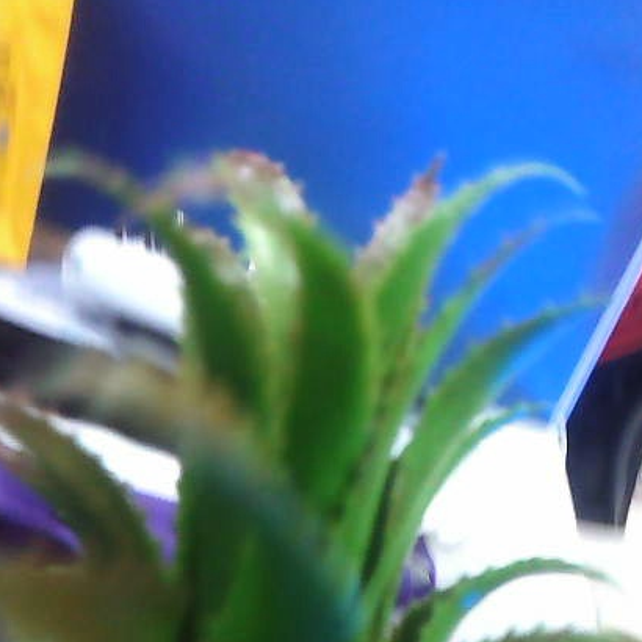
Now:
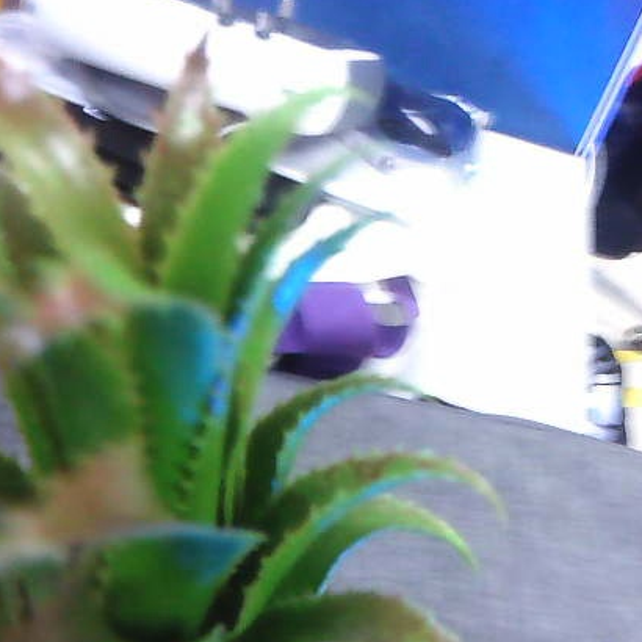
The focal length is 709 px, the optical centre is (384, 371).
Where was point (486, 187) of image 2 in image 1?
[474, 454]
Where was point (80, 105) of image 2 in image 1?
[106, 355]
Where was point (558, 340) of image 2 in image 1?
[572, 609]
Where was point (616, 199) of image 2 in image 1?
hidden
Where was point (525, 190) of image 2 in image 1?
[510, 459]
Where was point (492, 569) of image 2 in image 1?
out of view
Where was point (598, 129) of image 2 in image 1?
[566, 409]
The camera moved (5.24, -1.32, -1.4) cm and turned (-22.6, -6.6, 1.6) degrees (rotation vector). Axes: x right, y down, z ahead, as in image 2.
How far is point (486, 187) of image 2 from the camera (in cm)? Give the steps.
Same point in image 1: (474, 454)
Lens distortion: small
Corrected for the turn = (474, 454) rotated by (22.6, 6.6, -1.6) degrees = (563, 163)
Parallax in x = 563 - 486 = 77 px
Pixels from centre = 563 - 384 = 179 px
Depth = (focal length * move right - pixels from centre * move ahead) / parallax = (709 * 5.24 - 179 * (-1.4)) / 77 = (3715.16 - (-250.6)) / 77 = 3965.76 / 77 = 51.5 cm
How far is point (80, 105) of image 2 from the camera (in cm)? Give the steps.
Same point in image 1: (106, 355)
Lens distortion: small
Corrected for the turn = (106, 355) rotated by (22.6, 6.6, -1.6) degrees = (173, 71)
Parallax in x = 173 - 80 = 93 px
Pixels from centre = 173 - 384 = -211 px
Depth = (focal length * move right - pixels from centre * move ahead) / parallax = (709 * 5.24 - (-211) * (-1.4)) / 93 = (3715.16 - 295.4) / 93 = 3419.76 / 93 = 36.8 cm
